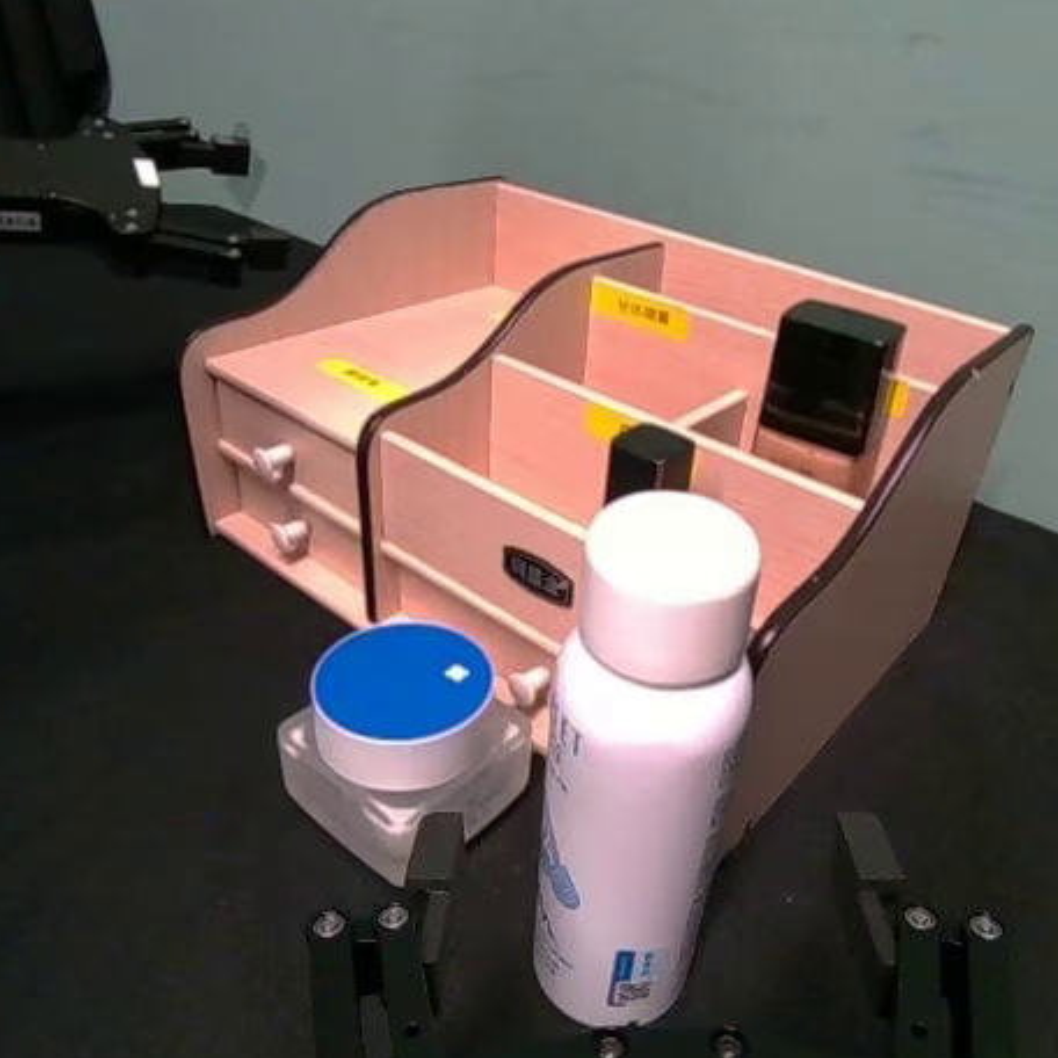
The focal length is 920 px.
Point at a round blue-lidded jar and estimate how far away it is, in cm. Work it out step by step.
Location: (397, 690)
Endpoints: (314, 706), (488, 706)
Span in pixels = 488 − 314 = 174 px
Real span ≈ 4.9 cm
Distance from the camera = focal length × real span / span in pixels = 920 × 4.9 / 174 = 25.9 cm
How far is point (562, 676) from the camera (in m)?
0.20
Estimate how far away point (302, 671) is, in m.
0.35
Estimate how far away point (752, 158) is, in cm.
53.3
